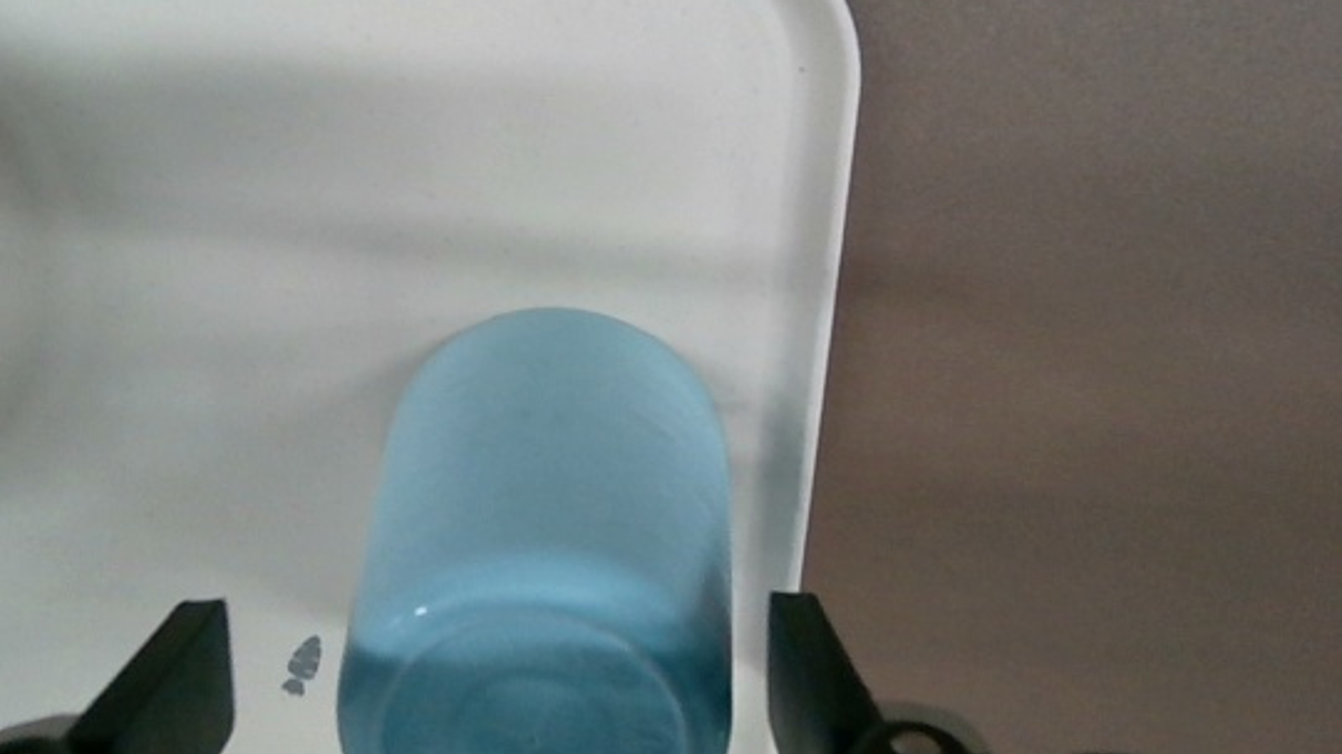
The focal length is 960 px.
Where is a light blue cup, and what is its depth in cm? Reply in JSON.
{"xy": [544, 554], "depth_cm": 12.7}
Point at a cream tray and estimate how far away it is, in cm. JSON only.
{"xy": [259, 26], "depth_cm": 18.9}
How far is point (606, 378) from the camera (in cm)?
17.8
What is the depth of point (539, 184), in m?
0.20
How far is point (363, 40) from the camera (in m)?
0.19
